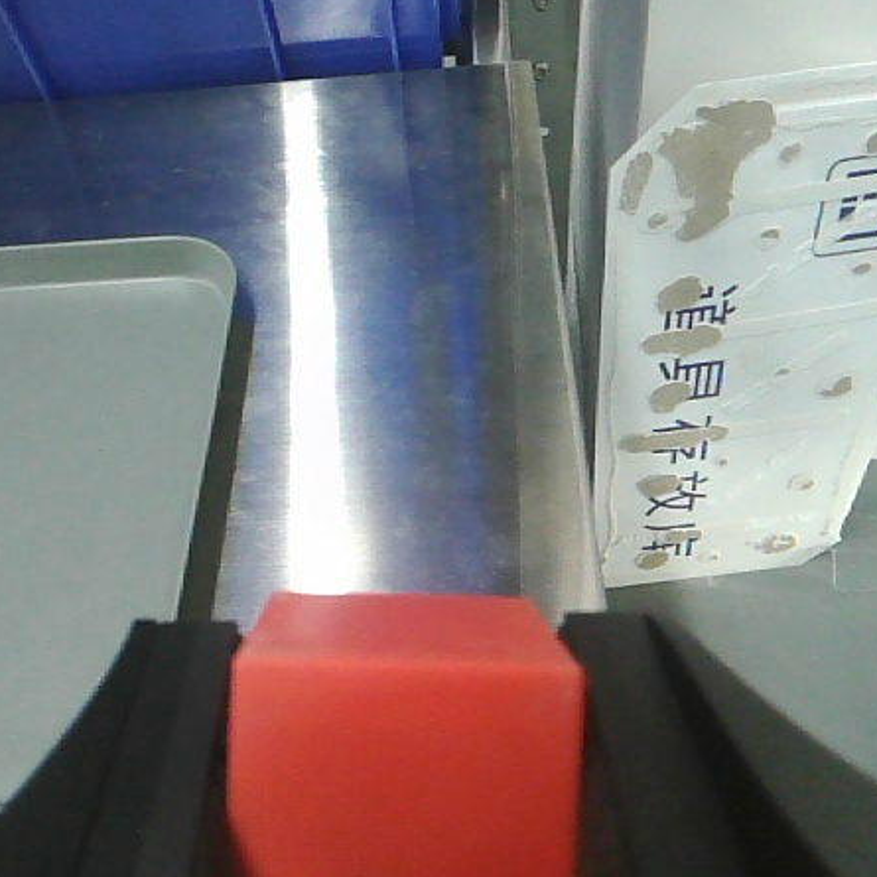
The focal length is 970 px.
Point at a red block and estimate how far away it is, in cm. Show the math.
Pixel: (404, 755)
Opposite edges: (229, 758), (580, 758)
Apparent size = 580 - 229 = 351 px
Real size ≈ 3.2 cm
Distance = focal length * real size / apparent size = 970 * 3.2 / 351 = 8.8 cm
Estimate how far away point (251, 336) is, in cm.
40.5
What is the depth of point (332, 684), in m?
0.089
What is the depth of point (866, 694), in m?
1.077
